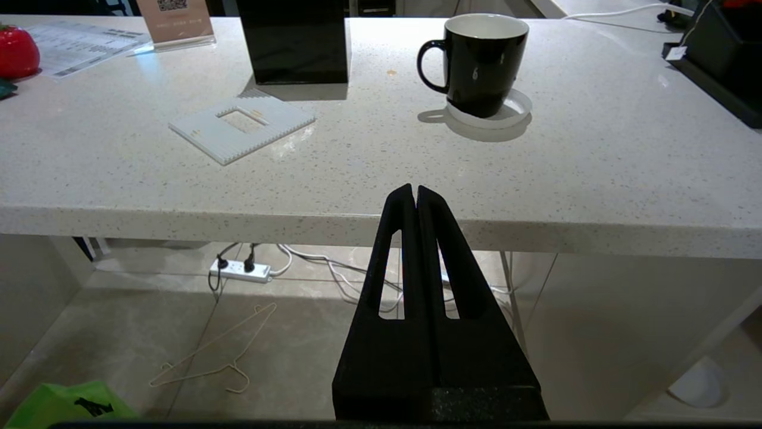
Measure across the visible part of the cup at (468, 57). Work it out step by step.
Real size ~ 11.0 cm
Edge pixels: (425, 42), (516, 74)
Size in the image = sqrt((516 - 425)**2 + (74 - 42)**2) = 96 px
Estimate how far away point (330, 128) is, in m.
0.464
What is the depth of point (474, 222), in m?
0.345
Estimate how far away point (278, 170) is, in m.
0.400
